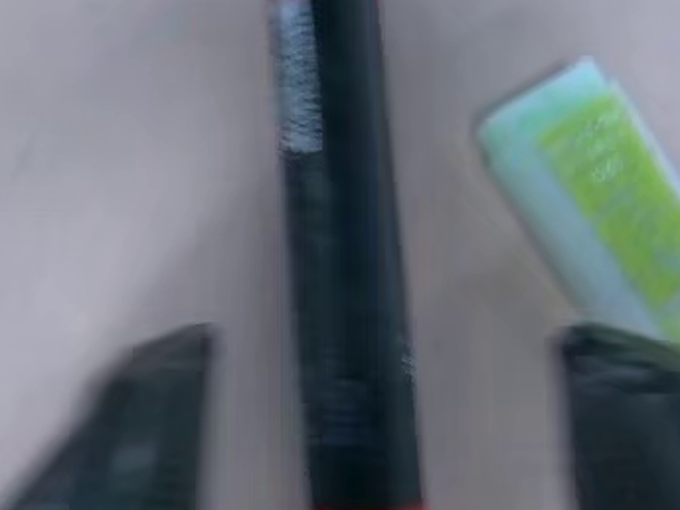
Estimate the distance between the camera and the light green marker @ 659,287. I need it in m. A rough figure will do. 0.12 meters.
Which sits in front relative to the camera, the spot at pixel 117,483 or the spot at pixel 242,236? The spot at pixel 117,483.
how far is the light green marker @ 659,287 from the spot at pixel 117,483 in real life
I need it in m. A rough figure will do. 0.09 meters.
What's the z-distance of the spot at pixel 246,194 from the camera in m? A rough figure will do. 0.12 meters.
